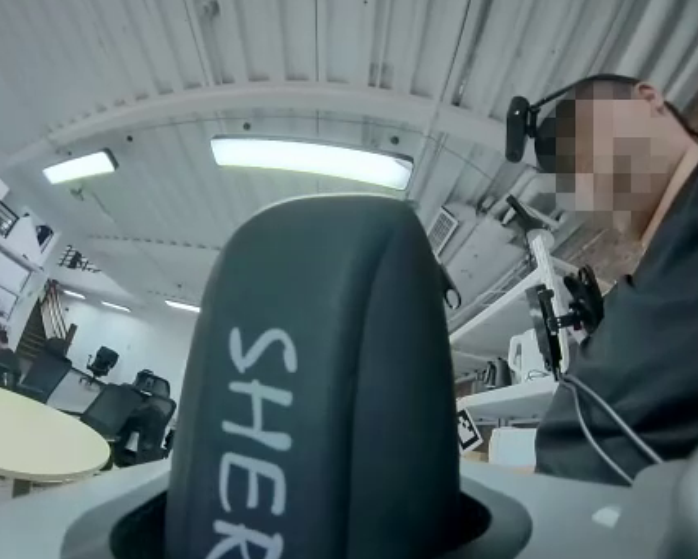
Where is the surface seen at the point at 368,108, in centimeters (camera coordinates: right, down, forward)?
(13.5, -96.7, 132.9)

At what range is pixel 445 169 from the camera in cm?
178.0

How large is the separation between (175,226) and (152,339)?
13.250ft

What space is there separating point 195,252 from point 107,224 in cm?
158.2

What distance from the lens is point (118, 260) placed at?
11.832 feet

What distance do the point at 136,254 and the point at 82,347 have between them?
4274 mm

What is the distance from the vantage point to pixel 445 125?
133.2 cm

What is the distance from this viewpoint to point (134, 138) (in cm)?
164.9

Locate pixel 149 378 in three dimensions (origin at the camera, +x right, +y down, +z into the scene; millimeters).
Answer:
(-1632, 759, 1508)

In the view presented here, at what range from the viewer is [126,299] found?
4.71m

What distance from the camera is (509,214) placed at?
1570mm

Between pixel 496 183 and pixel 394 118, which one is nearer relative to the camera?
pixel 394 118

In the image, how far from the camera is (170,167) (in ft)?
6.43

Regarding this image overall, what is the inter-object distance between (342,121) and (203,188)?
150.1cm

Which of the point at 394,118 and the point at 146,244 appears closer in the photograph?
the point at 394,118

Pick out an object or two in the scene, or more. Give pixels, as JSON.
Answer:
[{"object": "table", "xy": [2, 430]}]

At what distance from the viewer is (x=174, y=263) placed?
11.443 feet

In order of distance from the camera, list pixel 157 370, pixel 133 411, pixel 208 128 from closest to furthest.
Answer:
pixel 133 411 < pixel 208 128 < pixel 157 370
